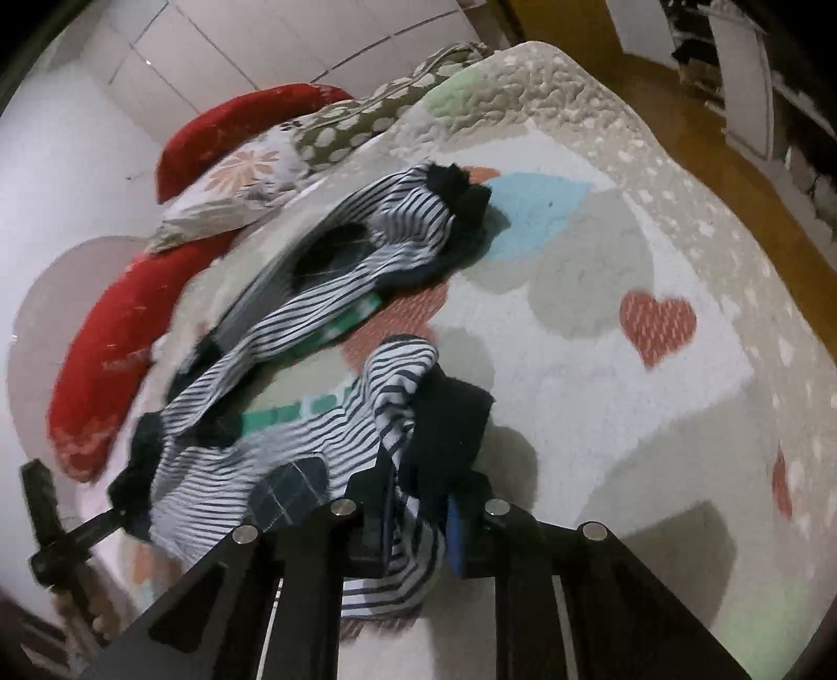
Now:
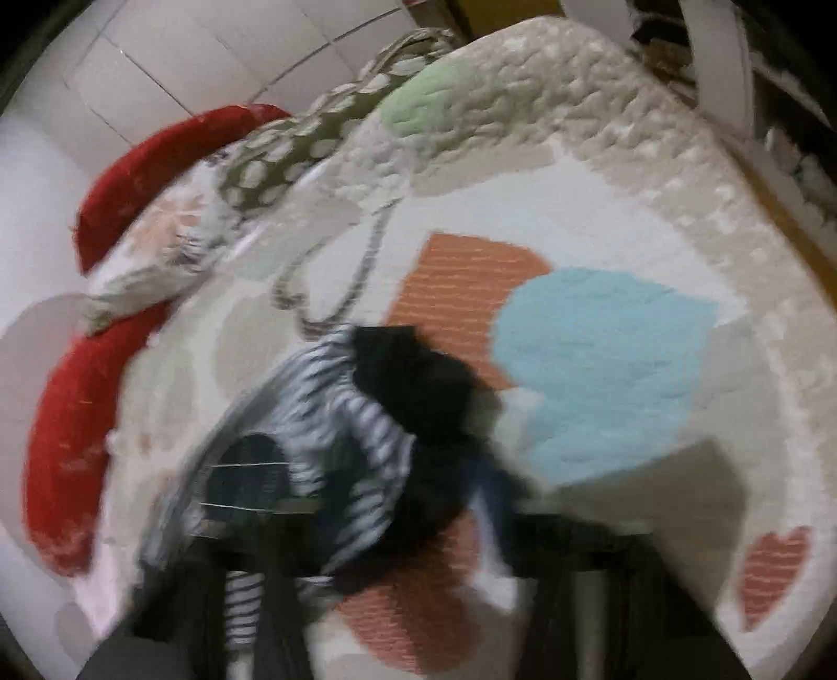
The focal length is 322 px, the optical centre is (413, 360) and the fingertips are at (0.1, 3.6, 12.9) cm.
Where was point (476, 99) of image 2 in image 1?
[484, 95]
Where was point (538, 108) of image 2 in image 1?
[522, 101]
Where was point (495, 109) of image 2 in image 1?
[495, 102]
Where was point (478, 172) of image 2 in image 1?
[481, 140]
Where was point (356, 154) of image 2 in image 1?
[406, 127]
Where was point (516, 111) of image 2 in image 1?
[508, 103]
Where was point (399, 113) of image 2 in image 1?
[436, 102]
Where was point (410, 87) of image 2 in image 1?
[444, 85]
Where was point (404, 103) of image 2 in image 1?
[440, 96]
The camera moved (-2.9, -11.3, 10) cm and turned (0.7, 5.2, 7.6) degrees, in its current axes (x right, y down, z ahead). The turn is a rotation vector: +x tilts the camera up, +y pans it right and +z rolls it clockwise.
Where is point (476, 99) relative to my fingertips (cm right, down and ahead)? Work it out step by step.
Match in image 1: (484, 95)
Lens distortion: large, but it has little effect on this depth
Without the rotation = (484, 95) rotated by (-0.7, -5.2, -7.6) degrees = (419, 99)
Disparity in x = 419 − 476 = -57 px
Pixels from centre = 419 − 413 = 6 px
Depth = (focal length × move right − pixels from centre × move ahead) ÷ disparity = (322 × (-2.9) − 6 × 10) ÷ (-57) = (-933.8 − 60) ÷ (-57) = -993.8 ÷ (-57) = 17.4 cm
Right of the camera ≈ 4.7 cm
Down from the camera ≈ -19.1 cm
From the fingertips = (right, down, depth) − fingertips = (4.7, -19.1, 17.4) − (0.1, 3.6, 12.9) = (4.6, -22.7, 4.5) cm
Between the fingers? no
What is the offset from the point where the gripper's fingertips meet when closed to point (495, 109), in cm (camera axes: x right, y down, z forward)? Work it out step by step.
Match in image 1: (495, 102)
Lens distortion: large, but it has little effect on this depth
Without the rotation = (495, 102) rotated by (-0.7, -5.2, -7.6) degrees = (430, 105)
Disparity in x = 430 − 495 = -65 px
Pixels from centre = 430 − 413 = 17 px
Depth = (focal length × move right − pixels from centre × move ahead) ÷ disparity = (322 × (-2.9) − 17 × 10) ÷ (-65) = (-933.8 − 170) ÷ (-65) = -1103.8 ÷ (-65) = 17.0 cm
Right of the camera ≈ 5.8 cm
Down from the camera ≈ -17.6 cm
From the fingertips = (right, down, depth) − fingertips = (5.8, -17.6, 17.0) − (0.1, 3.6, 12.9) = (5.7, -21.2, 4.1) cm
Between the fingers? no
